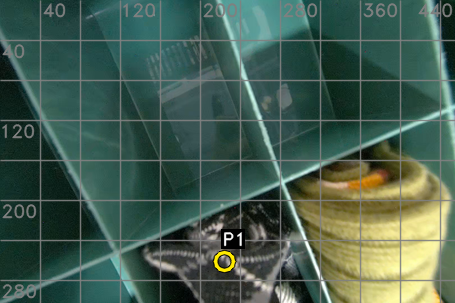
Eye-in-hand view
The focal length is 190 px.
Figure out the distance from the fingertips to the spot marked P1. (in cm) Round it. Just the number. 4
